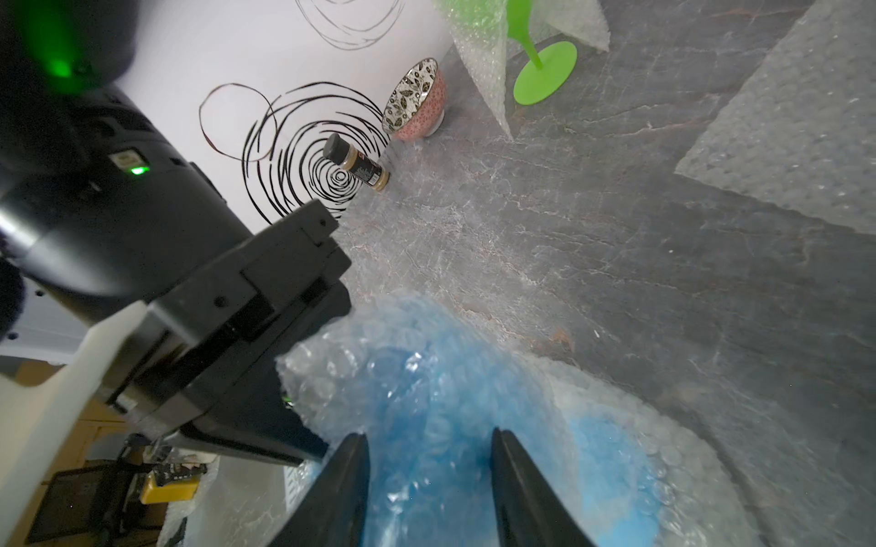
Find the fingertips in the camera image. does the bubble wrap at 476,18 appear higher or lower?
higher

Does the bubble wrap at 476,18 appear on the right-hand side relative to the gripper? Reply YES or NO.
YES

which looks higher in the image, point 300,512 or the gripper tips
the gripper tips

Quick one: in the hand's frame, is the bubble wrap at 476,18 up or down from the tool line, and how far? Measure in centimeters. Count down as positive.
-15.5

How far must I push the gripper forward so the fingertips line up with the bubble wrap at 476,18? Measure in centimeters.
27.3

